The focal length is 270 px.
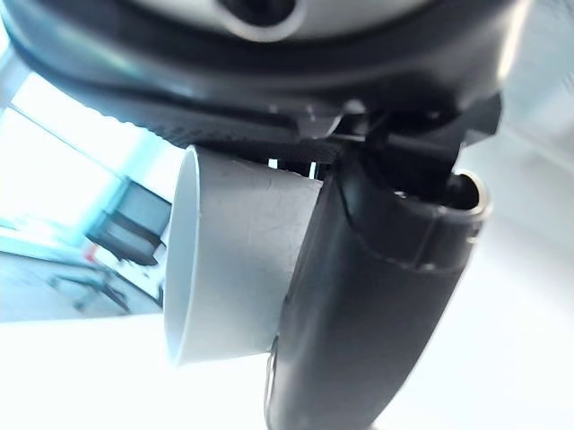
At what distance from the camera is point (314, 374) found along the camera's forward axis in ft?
0.225

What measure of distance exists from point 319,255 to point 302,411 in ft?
0.153

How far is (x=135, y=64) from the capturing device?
0.142 feet

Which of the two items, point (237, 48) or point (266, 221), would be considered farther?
point (266, 221)

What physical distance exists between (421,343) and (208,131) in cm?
6.9

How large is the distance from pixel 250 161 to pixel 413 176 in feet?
0.178

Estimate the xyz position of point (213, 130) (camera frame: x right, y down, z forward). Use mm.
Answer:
(-19, -21, 62)

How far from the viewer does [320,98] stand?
0.154 feet

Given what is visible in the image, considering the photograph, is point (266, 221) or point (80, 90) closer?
point (80, 90)

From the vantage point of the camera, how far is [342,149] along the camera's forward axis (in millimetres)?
61

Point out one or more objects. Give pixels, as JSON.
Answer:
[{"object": "cup", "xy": [234, 260]}]

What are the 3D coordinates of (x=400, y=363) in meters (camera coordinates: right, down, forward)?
(0.024, 0.033, 0.064)

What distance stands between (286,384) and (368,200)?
5.8cm

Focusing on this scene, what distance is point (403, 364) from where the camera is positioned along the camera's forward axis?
64mm

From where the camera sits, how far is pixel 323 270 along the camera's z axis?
0.198ft

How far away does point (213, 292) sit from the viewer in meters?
0.080

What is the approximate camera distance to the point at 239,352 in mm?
87
